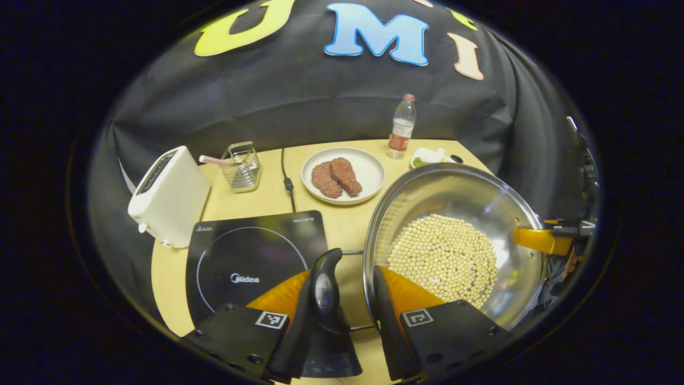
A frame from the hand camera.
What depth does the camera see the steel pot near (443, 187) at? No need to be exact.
22cm
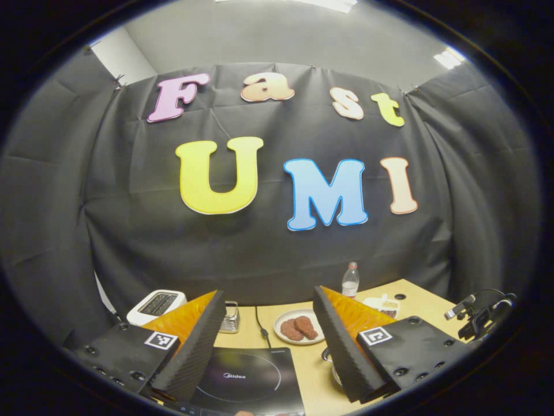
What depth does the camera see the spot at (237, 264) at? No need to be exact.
70cm
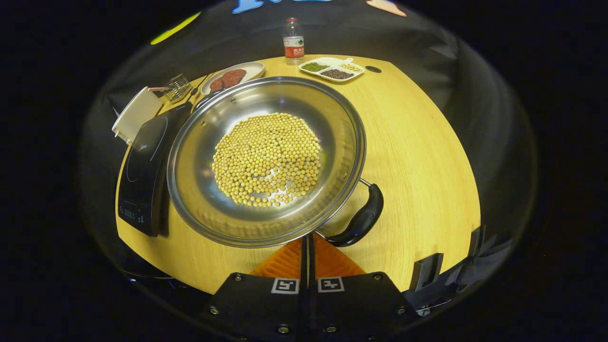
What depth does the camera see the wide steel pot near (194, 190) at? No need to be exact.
17cm
